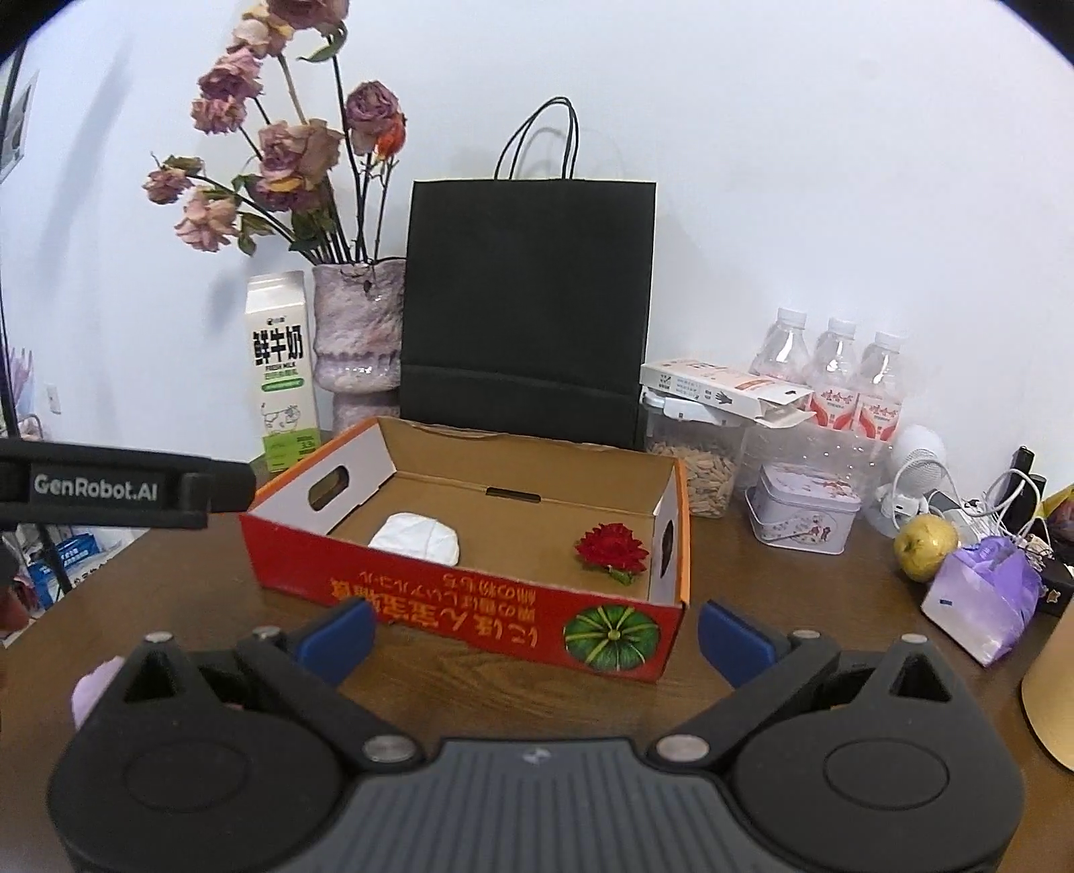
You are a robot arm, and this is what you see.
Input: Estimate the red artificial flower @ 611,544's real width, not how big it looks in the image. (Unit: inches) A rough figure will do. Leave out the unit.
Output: 2
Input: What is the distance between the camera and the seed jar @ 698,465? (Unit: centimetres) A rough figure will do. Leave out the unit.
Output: 48
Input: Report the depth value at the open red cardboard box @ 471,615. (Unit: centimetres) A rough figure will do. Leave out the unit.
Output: 31
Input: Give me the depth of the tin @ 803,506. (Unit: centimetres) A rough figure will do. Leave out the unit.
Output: 43
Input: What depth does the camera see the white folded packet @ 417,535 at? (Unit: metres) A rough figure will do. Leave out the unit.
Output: 0.42
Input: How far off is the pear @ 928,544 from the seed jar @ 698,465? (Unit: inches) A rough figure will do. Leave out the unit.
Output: 10
